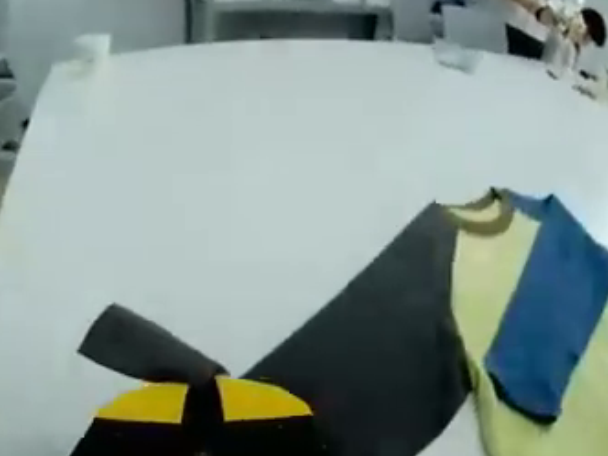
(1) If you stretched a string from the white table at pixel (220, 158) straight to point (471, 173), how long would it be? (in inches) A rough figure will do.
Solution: about 14 inches
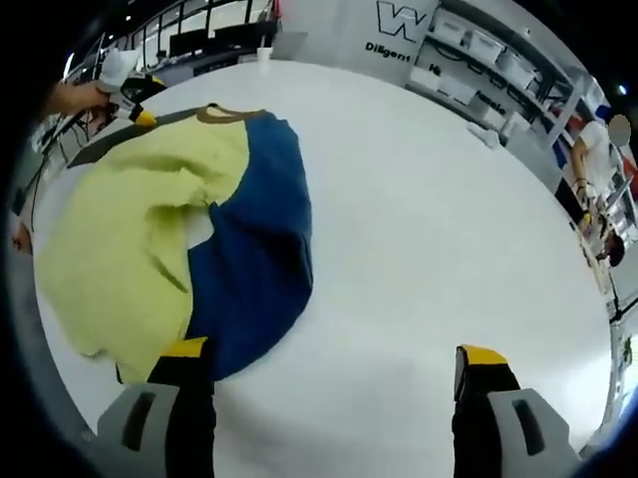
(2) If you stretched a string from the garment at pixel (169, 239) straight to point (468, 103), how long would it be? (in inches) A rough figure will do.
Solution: about 96 inches
